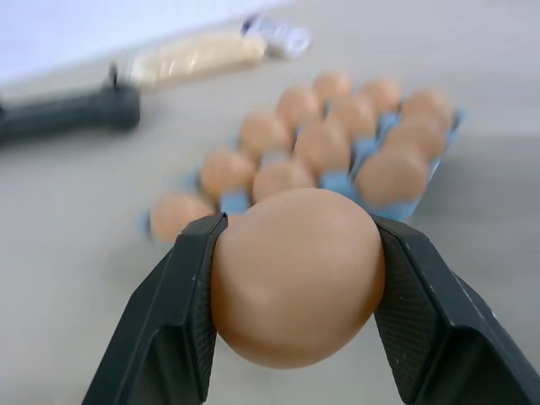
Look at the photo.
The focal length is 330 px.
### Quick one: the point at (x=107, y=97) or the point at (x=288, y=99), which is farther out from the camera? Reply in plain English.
Looks like the point at (x=107, y=97).

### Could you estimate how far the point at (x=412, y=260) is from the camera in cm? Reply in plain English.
Somewhere near 7.0 centimetres.

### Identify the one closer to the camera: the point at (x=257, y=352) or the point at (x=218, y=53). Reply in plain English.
The point at (x=257, y=352) is the nearer one.

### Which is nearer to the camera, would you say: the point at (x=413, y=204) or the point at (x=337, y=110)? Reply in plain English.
The point at (x=413, y=204) is closer.

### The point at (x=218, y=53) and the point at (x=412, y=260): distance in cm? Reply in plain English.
Around 46.7 centimetres, point to point.

